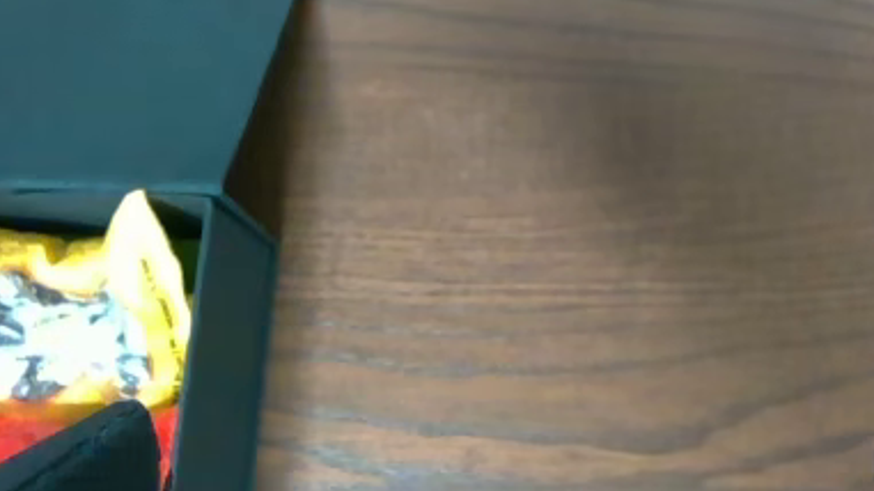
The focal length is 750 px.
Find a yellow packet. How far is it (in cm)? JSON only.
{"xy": [33, 322], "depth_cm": 28.4}
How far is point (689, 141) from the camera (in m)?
0.370
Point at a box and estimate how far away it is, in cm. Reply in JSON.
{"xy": [37, 83], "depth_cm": 31.2}
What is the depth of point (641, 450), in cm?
32.6
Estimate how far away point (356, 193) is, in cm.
36.0
